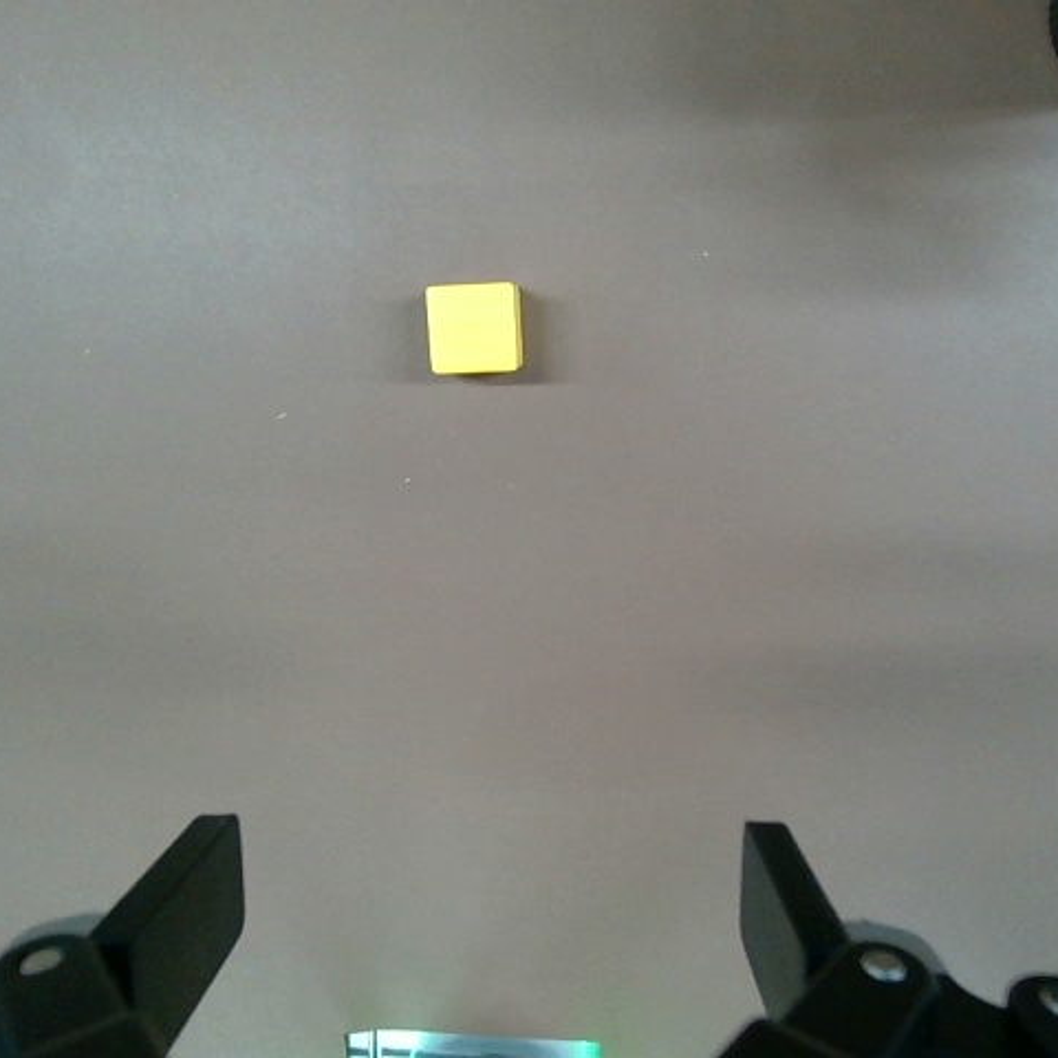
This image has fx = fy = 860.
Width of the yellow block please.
5.0 cm
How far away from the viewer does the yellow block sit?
48.0 cm
